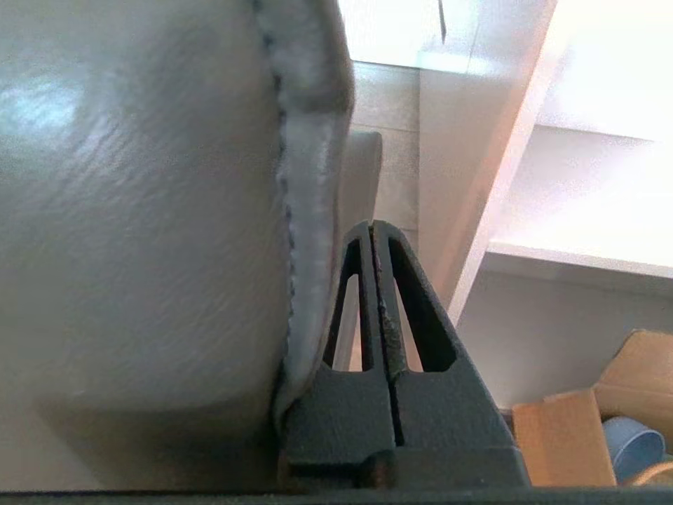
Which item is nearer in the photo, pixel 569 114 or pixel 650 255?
pixel 650 255

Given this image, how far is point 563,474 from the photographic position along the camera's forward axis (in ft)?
1.832

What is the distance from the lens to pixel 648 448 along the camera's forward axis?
22.52 inches

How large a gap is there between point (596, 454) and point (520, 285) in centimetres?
40.2

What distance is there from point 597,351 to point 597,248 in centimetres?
41.3

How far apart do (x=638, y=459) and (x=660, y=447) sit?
34mm

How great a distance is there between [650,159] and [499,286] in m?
0.361

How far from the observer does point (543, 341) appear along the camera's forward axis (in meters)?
0.802

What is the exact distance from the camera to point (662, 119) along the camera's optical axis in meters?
0.666

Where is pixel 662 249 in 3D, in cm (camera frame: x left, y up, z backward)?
(-34.2, 0.3, -46.8)

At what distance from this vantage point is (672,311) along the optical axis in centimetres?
85.5

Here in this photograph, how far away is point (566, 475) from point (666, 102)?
54.3 cm

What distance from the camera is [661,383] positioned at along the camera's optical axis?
559mm

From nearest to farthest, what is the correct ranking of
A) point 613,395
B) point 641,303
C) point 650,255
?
point 650,255, point 613,395, point 641,303

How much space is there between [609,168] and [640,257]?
16.6 cm

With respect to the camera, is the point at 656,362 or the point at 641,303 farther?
the point at 641,303

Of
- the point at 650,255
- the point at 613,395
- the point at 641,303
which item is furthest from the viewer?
the point at 641,303

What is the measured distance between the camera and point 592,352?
788mm

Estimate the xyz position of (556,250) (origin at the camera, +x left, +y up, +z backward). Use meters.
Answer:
(-0.229, 0.002, -0.468)

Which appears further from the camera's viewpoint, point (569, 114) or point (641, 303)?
point (641, 303)

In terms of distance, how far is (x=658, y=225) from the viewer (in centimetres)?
49.7

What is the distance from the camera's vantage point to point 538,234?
48.3cm

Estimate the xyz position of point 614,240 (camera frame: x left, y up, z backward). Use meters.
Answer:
(-0.296, 0.012, -0.477)
